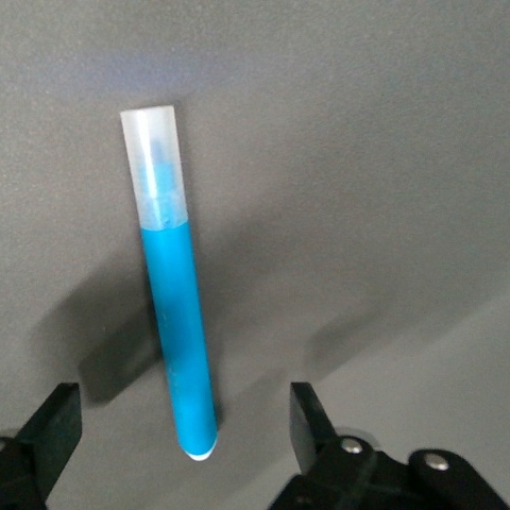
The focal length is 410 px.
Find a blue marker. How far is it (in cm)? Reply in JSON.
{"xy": [150, 128], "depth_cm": 11.8}
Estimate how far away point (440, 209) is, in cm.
15.1
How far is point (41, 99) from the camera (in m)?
0.12
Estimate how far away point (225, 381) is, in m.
0.17
